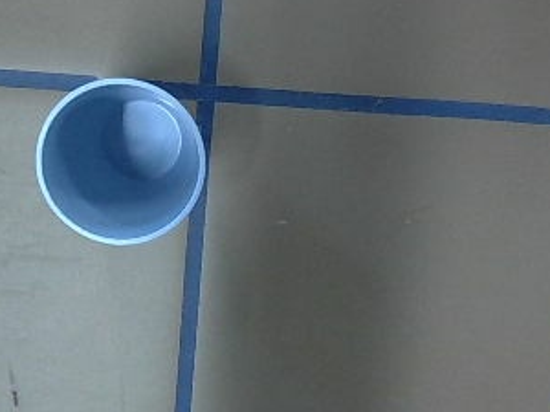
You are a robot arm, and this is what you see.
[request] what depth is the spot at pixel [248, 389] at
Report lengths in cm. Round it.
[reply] 52 cm
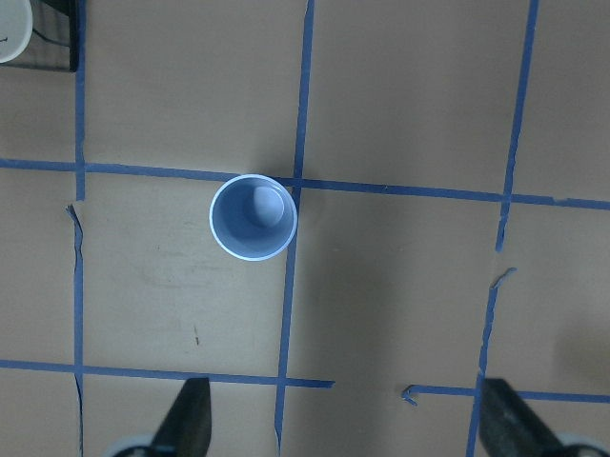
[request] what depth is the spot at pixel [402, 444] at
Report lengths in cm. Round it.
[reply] 54 cm
